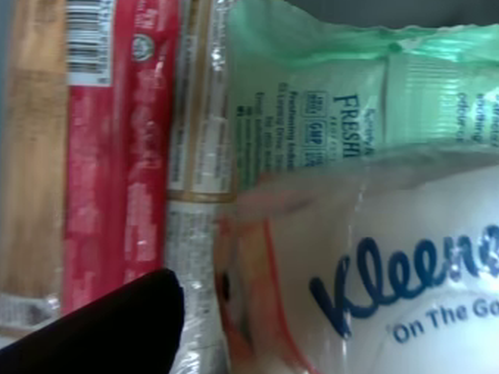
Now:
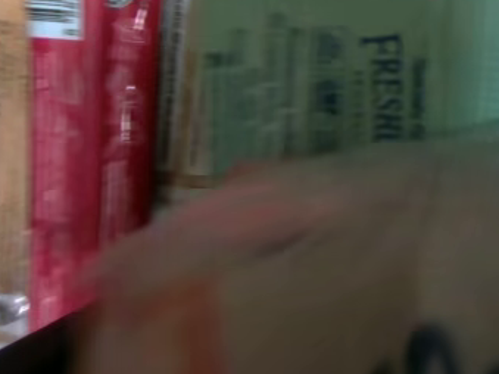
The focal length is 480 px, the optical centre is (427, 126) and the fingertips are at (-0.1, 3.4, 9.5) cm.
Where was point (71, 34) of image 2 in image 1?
[103, 82]
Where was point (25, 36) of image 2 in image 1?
[64, 84]
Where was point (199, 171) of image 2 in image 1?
[202, 189]
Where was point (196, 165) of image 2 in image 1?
[201, 184]
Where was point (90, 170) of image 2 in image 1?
[117, 190]
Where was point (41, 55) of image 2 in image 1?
[78, 99]
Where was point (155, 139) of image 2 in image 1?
[167, 164]
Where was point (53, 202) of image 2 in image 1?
[86, 217]
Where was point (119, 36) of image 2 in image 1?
[142, 83]
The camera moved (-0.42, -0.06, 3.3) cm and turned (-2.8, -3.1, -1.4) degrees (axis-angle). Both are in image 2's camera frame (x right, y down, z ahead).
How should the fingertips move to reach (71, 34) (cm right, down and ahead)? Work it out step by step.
Same point in image 1: (103, 82)
Lens distortion: small
Corrected for the turn = (103, 82) rotated by (2.8, 3.1, 1.4) degrees = (139, 53)
Disparity in x = 139 − 71 = 68 px
Pixels from centre = 139 − 427 = -288 px
Depth = (focal length × move right − pixels from centre × move ahead) / disparity = (480 × (-0.42) − (-288) × 3.3) / 68 = (-201.6 − (-950.4)) / 68 = 748.8 / 68 = 11.0 cm
Right of the camera = (x − centre x) × depth / focal length = (71 − 427) × 11.0 / 480 = -8.2 cm
Down from the camera = (y − centre y) × depth / focal length = (34 − 126) × 11.0 / 480 = -2.1 cm
From the fingertips = (right, down, depth) − fingertips = (-8.2, -2.1, 11.0) − (-0.1, 3.4, 9.5) = (-8.1, -5.5, 1.5) cm
Would the fingertips close on that exact spot? no
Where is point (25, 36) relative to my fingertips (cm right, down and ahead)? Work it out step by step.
Same point in image 1: (64, 84)
Lens distortion: small
Corrected for the turn = (64, 84) rotated by (2.8, 3.1, 1.4) degrees = (103, 54)
Disparity in x = 103 − 25 = 78 px
Pixels from centre = 103 − 427 = -324 px
Depth = (focal length × move right − pixels from centre × move ahead) / disparity = (480 × (-0.42) − (-324) × 3.3) / 78 = (-201.6 − (-1069.2)) / 78 = 867.6 / 78 = 11.1 cm
Right of the camera = (x − centre x) × depth / focal length = (25 − 427) × 11.1 / 480 = -9.3 cm
Down from the camera = (y − centre y) × depth / focal length = (36 − 126) × 11.1 / 480 = -2.1 cm
From the fingertips = (right, down, depth) − fingertips = (-9.3, -2.1, 11.1) − (-0.1, 3.4, 9.5) = (-9.2, -5.5, 1.6) cm
Would the fingertips close on that exact spot? no
